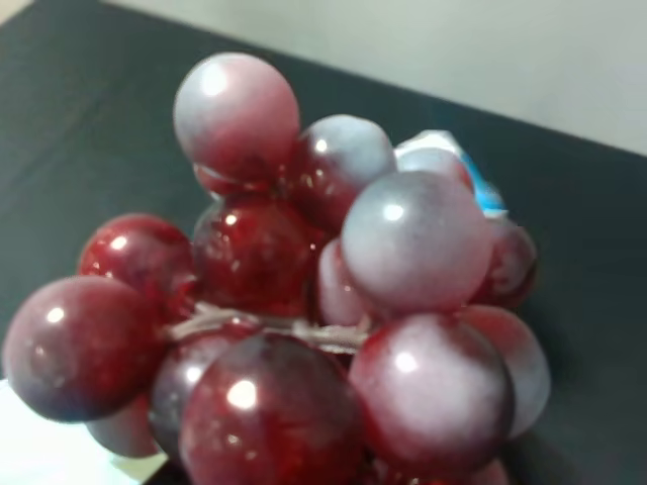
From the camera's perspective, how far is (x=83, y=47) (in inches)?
23.01

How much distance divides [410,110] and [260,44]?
166 millimetres

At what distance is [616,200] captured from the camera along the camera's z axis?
40.5 cm

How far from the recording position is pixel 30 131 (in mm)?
527

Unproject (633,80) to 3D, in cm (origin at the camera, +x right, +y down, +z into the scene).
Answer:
(20.2, -10.7, 40.8)

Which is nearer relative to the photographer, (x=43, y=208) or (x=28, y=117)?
(x=43, y=208)

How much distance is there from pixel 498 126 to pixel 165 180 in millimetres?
253

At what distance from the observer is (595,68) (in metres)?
0.417

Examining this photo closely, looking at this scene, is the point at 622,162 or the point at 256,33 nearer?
the point at 622,162

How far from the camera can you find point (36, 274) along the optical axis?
1.421 ft

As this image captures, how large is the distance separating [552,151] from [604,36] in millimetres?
79

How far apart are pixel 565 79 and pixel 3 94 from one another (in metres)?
0.476

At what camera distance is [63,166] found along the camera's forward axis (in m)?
0.494

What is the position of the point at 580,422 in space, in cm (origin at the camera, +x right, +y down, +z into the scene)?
(13.4, 9.4, 32.7)

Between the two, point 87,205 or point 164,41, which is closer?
point 87,205

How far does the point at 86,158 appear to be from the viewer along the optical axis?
0.496 metres

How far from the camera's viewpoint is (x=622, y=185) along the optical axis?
41.1 centimetres
